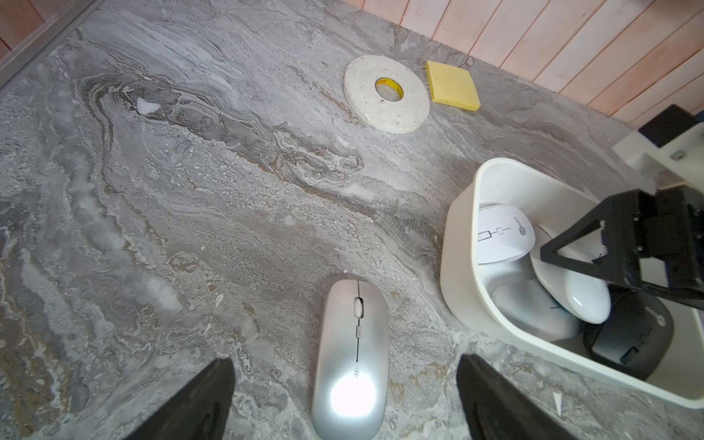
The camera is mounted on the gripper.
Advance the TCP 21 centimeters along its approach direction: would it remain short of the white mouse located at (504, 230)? nope
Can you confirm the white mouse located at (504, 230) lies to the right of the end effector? yep
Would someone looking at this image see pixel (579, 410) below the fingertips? Yep.
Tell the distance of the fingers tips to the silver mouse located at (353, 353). That's about 9.5 centimeters.
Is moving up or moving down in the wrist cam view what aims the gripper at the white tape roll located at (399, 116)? Up.
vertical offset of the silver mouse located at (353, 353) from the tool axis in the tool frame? It's 7.3 centimeters down.
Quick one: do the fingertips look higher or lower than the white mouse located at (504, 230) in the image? In the image, the fingertips appear lower than the white mouse located at (504, 230).
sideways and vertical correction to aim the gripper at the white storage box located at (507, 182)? Just 16.9 centimeters right and 0.9 centimeters up.
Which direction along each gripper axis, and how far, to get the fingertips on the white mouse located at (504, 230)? The gripper should go 16.6 centimeters right, 3.2 centimeters down and 16.5 centimeters forward.
